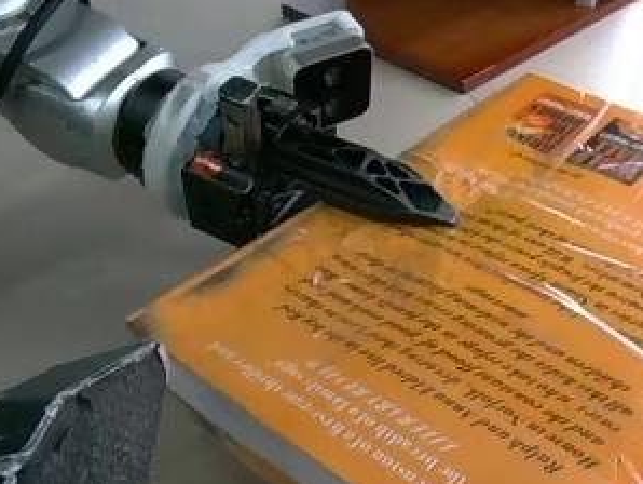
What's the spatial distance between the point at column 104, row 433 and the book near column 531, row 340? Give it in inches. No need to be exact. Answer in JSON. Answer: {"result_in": 8}
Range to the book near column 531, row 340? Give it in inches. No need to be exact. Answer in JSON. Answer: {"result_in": 10}
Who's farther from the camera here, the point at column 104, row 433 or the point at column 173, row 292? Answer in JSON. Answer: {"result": "point at column 173, row 292"}
